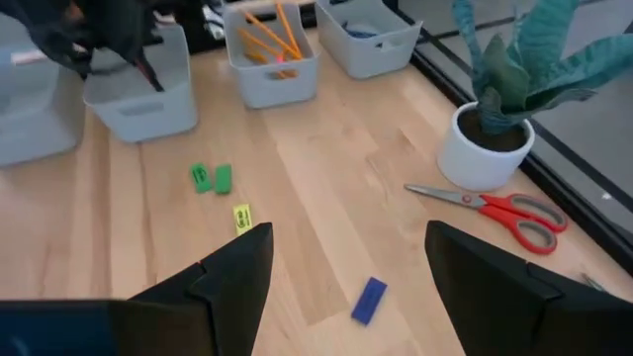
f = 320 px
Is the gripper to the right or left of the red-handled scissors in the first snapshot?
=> left
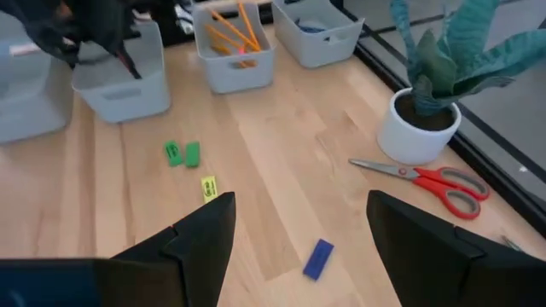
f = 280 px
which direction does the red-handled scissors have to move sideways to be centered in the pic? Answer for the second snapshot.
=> left
